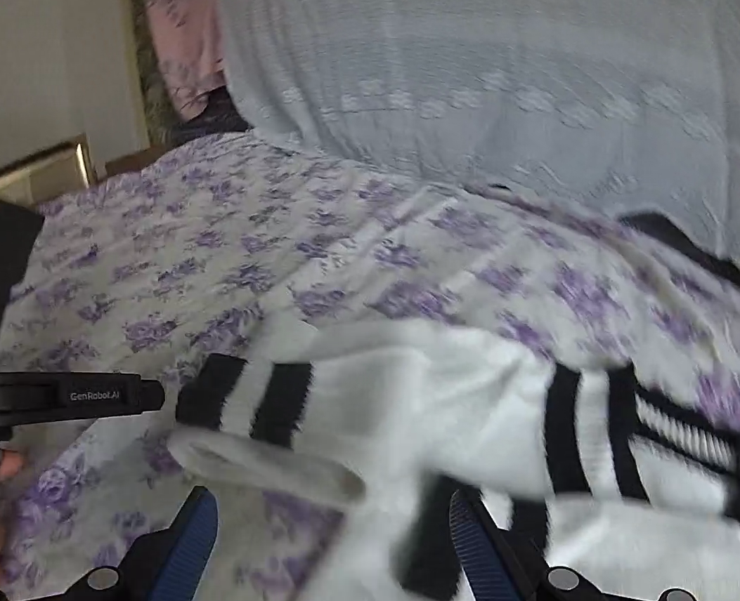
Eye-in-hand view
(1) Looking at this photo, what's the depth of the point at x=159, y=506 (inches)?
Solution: 7.3 in
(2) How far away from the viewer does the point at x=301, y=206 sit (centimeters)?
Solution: 59.8 cm
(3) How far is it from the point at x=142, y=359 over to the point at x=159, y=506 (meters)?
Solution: 0.151 m
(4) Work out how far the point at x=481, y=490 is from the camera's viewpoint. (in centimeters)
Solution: 20.4 cm
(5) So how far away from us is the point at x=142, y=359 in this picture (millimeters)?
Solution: 306 mm
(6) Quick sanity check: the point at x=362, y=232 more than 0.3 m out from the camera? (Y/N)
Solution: Y
